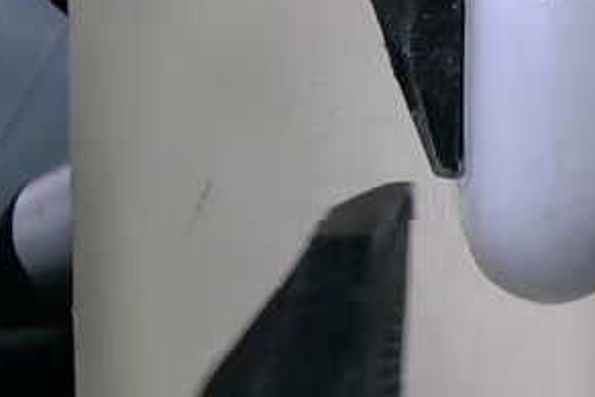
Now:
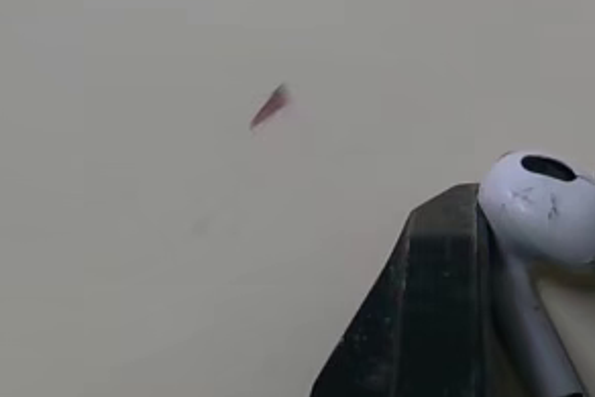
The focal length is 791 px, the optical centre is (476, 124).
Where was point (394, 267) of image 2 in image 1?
on the gripper
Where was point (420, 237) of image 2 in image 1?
on the gripper
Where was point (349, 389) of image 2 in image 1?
on the gripper
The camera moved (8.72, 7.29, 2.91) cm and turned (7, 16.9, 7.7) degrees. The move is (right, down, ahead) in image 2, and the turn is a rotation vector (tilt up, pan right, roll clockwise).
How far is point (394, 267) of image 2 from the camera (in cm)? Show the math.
Same point in image 1: it moves with the camera, so can't triangulate
Depth by eye ≈ 7.6 cm
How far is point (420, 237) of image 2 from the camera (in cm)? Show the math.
Same point in image 1: it moves with the camera, so can't triangulate
Depth by eye ≈ 7.7 cm
